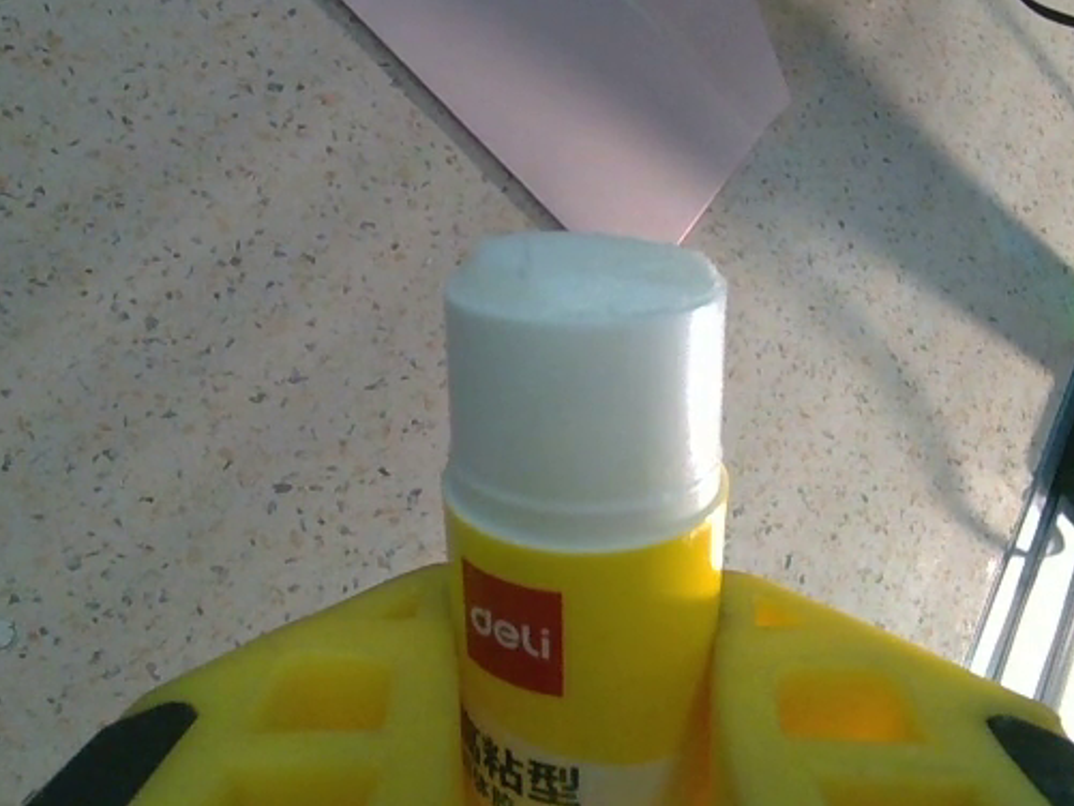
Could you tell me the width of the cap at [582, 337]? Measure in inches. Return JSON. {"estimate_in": 0.9}
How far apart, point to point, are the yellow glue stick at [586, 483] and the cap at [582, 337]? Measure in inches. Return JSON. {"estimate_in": 0.4}
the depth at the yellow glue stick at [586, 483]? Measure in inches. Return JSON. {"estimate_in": 2.5}
